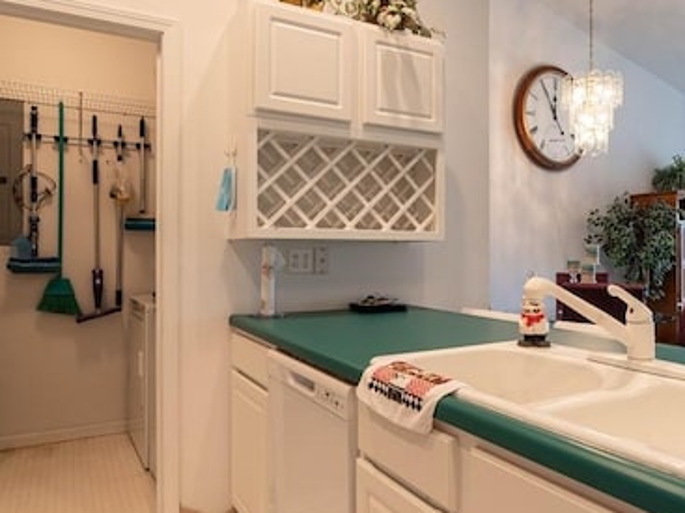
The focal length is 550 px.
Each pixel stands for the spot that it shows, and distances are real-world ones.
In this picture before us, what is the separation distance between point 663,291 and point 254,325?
4.50m

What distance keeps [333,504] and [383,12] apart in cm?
175

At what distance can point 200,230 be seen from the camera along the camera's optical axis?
2238 millimetres

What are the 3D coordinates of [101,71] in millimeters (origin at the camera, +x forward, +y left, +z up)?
(3603, 1509, 1176)

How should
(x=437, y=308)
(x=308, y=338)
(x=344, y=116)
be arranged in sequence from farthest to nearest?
(x=437, y=308) > (x=344, y=116) > (x=308, y=338)

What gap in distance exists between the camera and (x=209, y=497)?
2275mm

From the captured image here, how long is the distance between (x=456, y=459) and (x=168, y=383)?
1.48 meters

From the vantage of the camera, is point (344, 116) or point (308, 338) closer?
point (308, 338)

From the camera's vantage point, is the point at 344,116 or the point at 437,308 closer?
the point at 344,116

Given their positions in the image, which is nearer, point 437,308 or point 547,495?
point 547,495

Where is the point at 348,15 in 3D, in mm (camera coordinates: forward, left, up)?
(2153, -31, 952)

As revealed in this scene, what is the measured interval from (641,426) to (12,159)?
3.53m

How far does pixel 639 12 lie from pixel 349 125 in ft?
12.5

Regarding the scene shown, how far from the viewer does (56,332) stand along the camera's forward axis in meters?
3.48

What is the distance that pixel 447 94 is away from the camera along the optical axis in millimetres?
2654

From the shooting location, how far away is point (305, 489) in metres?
1.54

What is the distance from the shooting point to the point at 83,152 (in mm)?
3535

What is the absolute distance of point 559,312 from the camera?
3.77m

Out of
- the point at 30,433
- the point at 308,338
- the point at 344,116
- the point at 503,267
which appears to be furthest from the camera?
the point at 503,267

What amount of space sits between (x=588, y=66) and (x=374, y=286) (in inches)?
153

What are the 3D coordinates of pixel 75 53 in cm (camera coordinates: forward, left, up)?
(354, 164, 127)

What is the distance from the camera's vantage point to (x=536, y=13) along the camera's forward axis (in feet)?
15.5

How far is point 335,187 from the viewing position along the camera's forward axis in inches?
89.9
